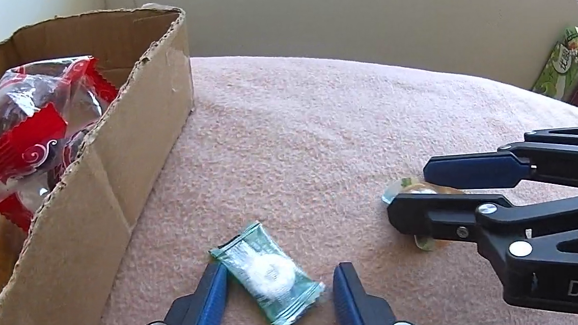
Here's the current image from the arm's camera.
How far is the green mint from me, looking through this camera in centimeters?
11.7
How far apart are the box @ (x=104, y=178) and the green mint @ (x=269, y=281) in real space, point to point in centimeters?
7.1
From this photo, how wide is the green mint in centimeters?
2.1
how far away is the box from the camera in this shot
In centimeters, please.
9.3
